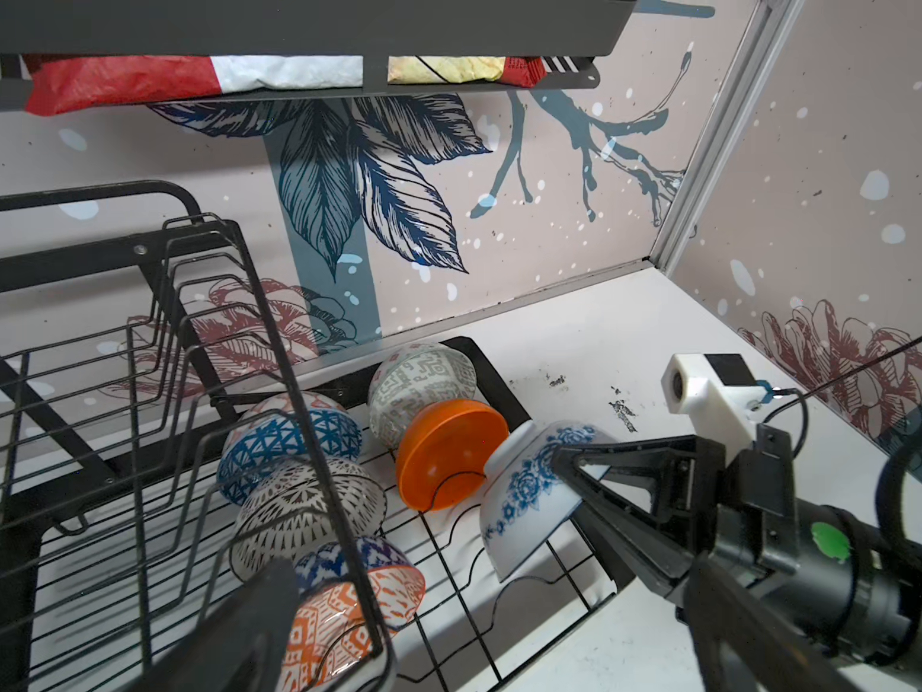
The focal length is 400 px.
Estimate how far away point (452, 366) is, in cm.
44.5
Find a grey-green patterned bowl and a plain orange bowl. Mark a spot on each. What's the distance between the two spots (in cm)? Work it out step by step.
Grey-green patterned bowl: pixel (420, 388), depth ≈ 45.6 cm
Plain orange bowl: pixel (450, 452), depth ≈ 38.7 cm
Difference across the image ≈ 6.5 cm
Depth difference = 45.6 - 38.7 = 6.9 cm
Distance = sqrt(difference across the image^2 + depth difference^2) = sqrt(6.5^2 + 6.9^2) = 9.5 cm
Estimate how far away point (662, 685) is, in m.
0.33
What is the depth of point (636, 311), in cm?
65.7
